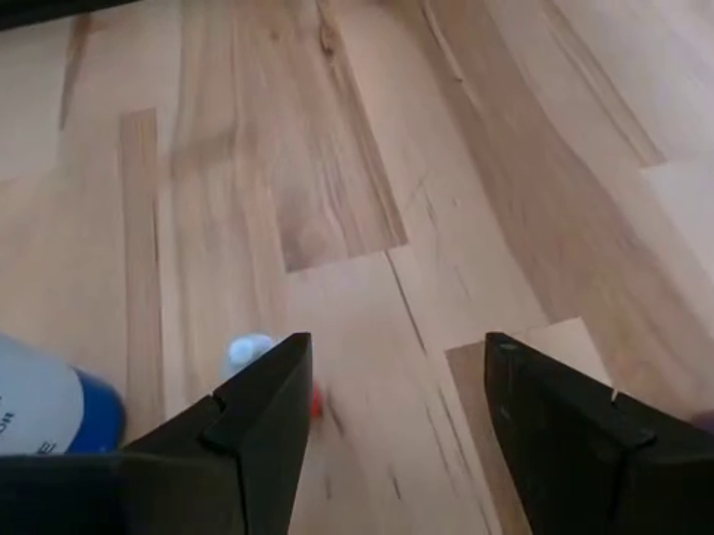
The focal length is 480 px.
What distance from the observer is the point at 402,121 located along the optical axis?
0.638ft

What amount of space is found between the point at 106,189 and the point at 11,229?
0.128ft

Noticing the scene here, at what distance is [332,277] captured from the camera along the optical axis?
16.4cm

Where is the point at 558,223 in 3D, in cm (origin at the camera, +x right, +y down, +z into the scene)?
(7.0, -1.5, 16.6)

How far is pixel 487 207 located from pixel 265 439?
5.01 inches

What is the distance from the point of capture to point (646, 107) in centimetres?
18.7

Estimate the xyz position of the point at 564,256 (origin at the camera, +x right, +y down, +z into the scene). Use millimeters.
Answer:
(69, -4, 160)

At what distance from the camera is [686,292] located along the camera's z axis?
150 millimetres

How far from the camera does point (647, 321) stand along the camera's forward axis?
147 millimetres

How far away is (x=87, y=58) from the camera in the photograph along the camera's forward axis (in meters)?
0.23

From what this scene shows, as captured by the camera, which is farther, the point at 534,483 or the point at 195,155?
the point at 195,155

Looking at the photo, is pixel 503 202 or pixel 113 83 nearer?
pixel 503 202

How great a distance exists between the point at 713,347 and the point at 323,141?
15.0 centimetres

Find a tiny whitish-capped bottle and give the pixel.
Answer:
(253,354)

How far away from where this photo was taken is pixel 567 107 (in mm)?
190

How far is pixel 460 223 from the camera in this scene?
6.67 inches

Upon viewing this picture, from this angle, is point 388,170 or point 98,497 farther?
point 388,170

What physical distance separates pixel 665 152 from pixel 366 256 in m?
0.12
